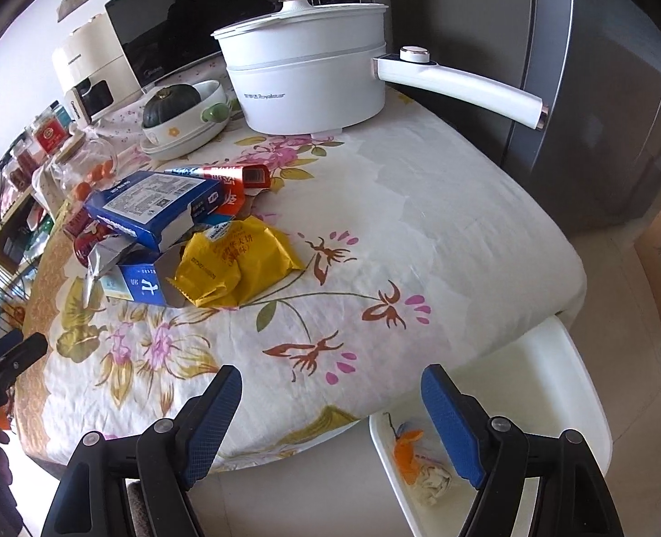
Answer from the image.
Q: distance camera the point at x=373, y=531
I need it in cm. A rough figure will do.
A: 31 cm from the camera.
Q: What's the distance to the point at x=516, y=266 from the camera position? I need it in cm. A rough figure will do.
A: The camera is 21 cm from the point at x=516, y=266.
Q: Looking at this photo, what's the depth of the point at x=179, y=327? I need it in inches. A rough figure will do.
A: 9 in from the camera.
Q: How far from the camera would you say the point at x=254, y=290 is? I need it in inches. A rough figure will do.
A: 9 in, roughly.
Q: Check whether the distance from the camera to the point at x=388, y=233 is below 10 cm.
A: no
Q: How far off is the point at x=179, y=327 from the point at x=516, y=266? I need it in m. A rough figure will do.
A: Roughly 0.30 m.
